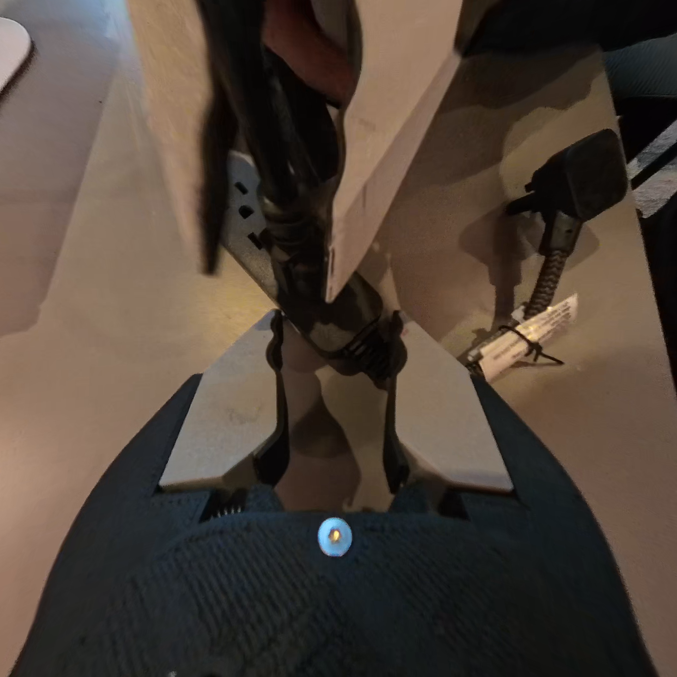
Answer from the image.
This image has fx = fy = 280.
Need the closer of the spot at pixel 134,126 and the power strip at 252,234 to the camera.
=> The closer one is the power strip at 252,234.
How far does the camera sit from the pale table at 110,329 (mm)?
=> I'd say 154mm.
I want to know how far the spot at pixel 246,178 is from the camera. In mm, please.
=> The spot at pixel 246,178 sits about 147mm away.
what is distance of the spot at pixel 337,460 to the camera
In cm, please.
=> That's 14cm.
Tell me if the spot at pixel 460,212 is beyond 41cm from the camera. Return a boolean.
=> False
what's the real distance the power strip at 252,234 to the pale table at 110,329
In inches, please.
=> My estimate is 4in.
